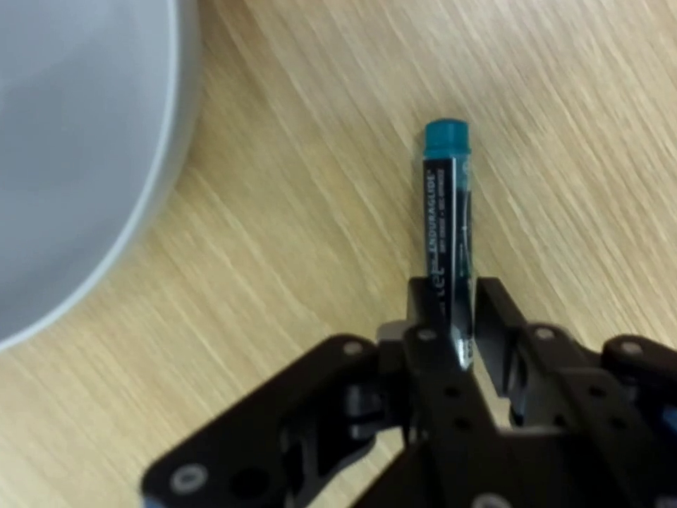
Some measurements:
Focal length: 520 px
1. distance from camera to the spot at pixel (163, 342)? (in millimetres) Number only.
204
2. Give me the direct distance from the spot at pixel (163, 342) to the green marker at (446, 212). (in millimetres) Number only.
119
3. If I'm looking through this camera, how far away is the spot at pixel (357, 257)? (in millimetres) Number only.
189
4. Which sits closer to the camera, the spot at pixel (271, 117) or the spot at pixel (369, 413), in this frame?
spot at pixel (369, 413)
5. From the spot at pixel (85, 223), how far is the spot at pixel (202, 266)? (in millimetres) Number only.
41
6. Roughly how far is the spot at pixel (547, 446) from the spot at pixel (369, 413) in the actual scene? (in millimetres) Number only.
43
